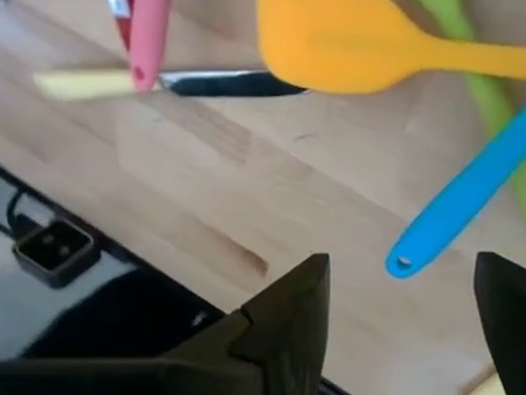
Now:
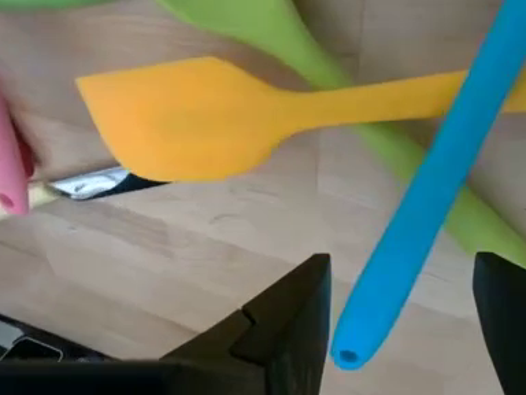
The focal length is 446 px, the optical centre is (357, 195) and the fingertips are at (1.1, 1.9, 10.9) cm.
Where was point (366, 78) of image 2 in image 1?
[488, 39]
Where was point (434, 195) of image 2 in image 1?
[510, 151]
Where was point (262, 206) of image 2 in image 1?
[349, 134]
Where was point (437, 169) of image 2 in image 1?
[520, 129]
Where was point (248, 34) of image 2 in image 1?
out of view
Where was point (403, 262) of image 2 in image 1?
[464, 204]
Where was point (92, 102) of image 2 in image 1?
[263, 7]
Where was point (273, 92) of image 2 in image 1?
[418, 33]
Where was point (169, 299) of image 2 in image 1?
[220, 206]
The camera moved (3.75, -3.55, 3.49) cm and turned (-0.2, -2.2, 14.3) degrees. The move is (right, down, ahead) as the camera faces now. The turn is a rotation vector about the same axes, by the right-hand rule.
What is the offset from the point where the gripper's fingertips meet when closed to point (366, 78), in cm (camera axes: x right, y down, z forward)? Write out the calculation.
Same point in image 1: (488, 39)
Lens distortion: small
Without the rotation = (488, 39) rotated by (0.2, 2.2, -14.3) degrees = (463, 6)
Parallax in x = 463 - 366 = 97 px
Pixels from centre = 463 - 357 = 106 px
Depth = (focal length · move right - pixels from centre · move ahead) / parallax = (446 · 3.75 - 106 · 3.49) / 97 = (1672.5 - 369.94) / 97 = 1302.56 / 97 = 13.4 cm
Right of the camera = (x - centre x) · depth / focal length = (366 - 357) · 13.4 / 446 = 0.3 cm
Down from the camera = (y - centre y) · depth / focal length = (78 - 195) · 13.4 / 446 = -3.5 cm
Offset = (right, down, depth) - fingertips = (0.3, -3.5, 13.4) - (1.1, 1.9, 10.9) = (-0.8, -5.4, 2.5) cm
Would the fingertips close on that exact spot? no
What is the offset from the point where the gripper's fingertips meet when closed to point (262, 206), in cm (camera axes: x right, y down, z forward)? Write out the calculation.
Same point in image 1: (349, 134)
Lens distortion: small
Without the rotation = (349, 134) rotated by (0.2, 2.2, -14.3) degrees = (351, 134)
Parallax in x = 351 - 262 = 89 px
Pixels from centre = 351 - 357 = -6 px
Depth = (focal length · move right - pixels from centre · move ahead) / parallax = (446 · 3.75 - (-6) · 3.49) / 89 = (1672.5 - (-20.94)) / 89 = 1693.44 / 89 = 19.0 cm
Right of the camera = (x - centre x) · depth / focal length = (262 - 357) · 19.0 / 446 = -4.0 cm
Down from the camera = (y - centre y) · depth / focal length = (206 - 195) · 19.0 / 446 = 0.5 cm
Offset = (right, down, depth) - fingertips = (-4.0, 0.5, 19.0) - (1.1, 1.9, 10.9) = (-5.1, -1.4, 8.1) cm
Would the fingertips close on that exact spot? no
